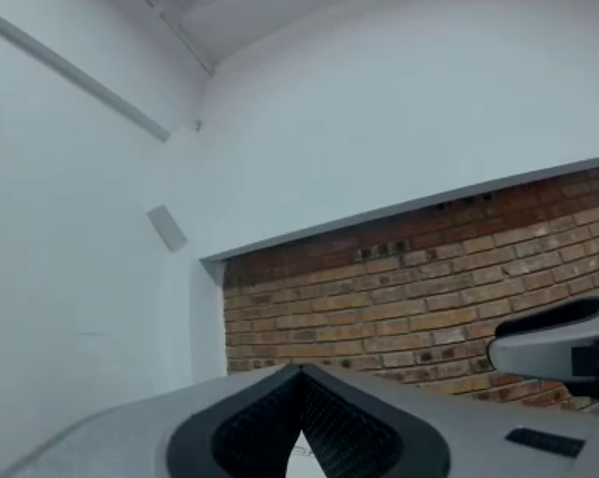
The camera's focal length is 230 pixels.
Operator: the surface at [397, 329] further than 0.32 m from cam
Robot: Yes
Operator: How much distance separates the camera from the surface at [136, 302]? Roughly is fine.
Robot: About 86 cm.
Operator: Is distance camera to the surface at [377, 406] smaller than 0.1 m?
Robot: Yes
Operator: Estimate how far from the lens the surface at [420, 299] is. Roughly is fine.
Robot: Its depth is about 76 cm.
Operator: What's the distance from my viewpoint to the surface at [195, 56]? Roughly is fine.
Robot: It's 154 cm away.
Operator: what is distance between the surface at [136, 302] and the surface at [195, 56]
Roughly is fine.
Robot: Around 191 cm.
